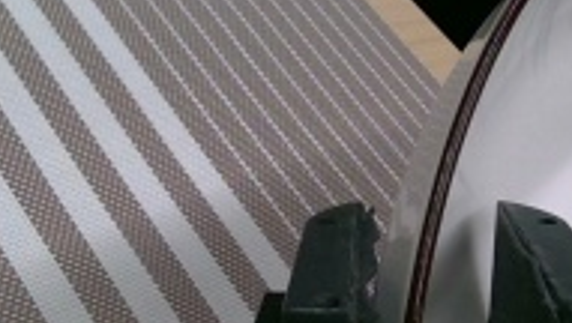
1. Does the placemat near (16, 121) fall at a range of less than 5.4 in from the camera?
No
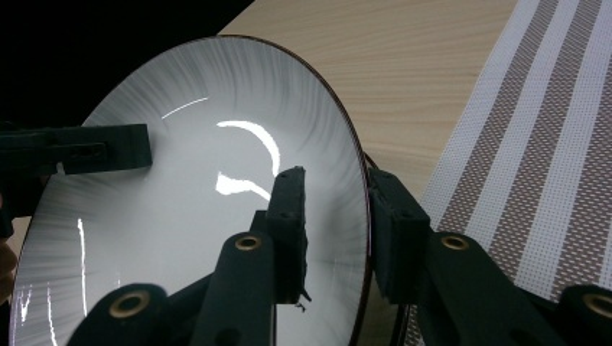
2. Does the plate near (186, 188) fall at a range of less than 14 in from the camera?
Yes
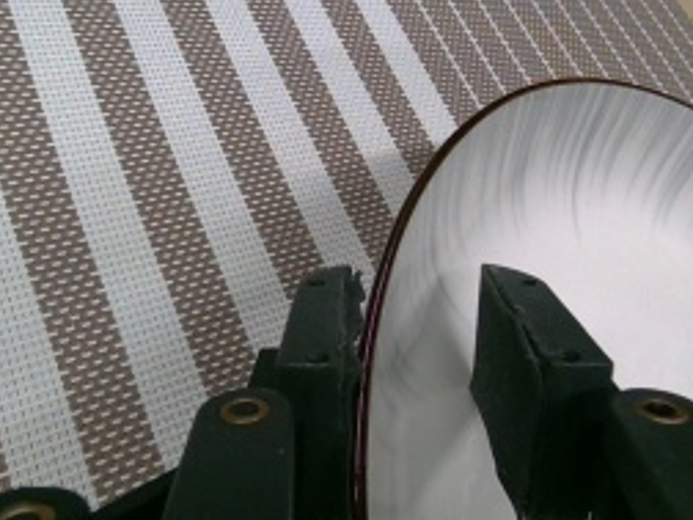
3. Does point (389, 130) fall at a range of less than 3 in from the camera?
No
